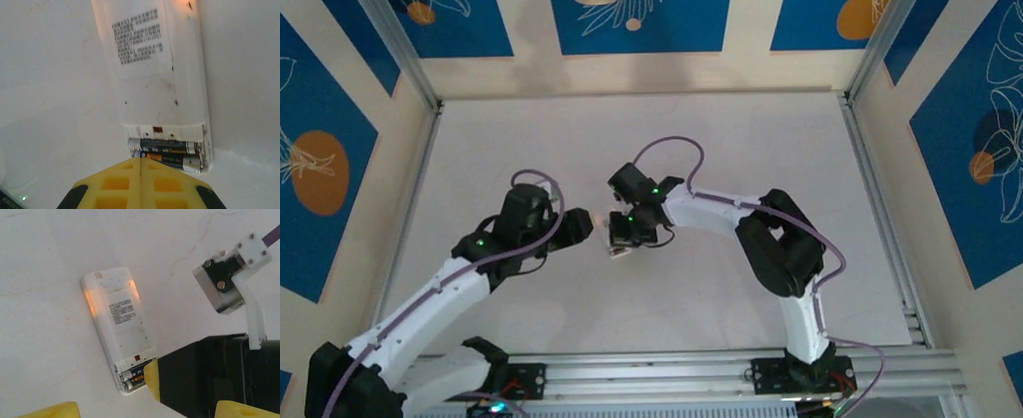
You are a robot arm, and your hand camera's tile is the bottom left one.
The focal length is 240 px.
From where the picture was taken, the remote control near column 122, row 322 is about 9 inches away.
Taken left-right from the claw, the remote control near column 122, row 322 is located 1 inch left.
